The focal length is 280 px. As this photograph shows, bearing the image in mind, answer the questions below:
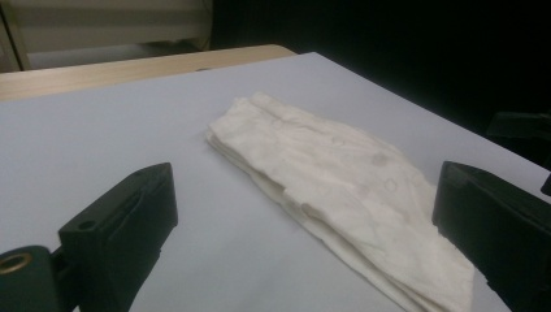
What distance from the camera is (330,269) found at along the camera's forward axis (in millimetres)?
207

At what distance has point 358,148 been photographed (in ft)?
0.935

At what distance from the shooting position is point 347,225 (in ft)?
0.713

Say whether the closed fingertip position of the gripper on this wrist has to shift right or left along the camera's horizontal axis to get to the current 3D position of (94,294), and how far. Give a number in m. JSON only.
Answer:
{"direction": "left", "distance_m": 0.049}

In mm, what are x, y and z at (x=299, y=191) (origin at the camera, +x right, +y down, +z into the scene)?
(19, 29, 230)

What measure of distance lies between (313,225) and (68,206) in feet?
0.598

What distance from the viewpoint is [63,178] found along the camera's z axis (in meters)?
0.214

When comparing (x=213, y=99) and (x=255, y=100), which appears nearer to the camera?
(x=255, y=100)

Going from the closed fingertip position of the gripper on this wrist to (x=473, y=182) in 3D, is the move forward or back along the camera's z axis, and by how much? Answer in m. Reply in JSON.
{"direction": "back", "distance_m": 0.040}

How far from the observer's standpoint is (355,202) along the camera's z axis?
240 millimetres

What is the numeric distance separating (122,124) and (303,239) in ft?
0.675

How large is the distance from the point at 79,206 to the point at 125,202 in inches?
6.64

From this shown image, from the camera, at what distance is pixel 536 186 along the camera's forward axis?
14.54 inches

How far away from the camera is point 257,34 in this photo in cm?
124.4

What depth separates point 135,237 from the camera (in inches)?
2.75

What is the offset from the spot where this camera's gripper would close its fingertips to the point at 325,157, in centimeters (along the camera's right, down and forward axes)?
(3.8, -0.6, 15.9)

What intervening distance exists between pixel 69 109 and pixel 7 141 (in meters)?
0.059

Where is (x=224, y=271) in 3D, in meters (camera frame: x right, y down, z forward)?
(-0.035, 0.077, 0.188)

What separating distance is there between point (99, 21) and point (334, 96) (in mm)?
1295

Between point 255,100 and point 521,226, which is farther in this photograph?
point 255,100

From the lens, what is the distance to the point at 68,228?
2.27 inches

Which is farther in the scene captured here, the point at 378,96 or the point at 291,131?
the point at 378,96

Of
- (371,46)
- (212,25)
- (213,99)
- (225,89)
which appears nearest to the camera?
(213,99)

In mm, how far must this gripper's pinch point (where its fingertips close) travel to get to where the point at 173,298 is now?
119

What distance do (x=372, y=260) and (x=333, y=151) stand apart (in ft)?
0.360

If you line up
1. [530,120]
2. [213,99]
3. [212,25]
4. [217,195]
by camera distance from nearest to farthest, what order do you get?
[217,195] < [530,120] < [213,99] < [212,25]

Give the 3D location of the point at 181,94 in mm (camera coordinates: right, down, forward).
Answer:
(-115, -75, 342)
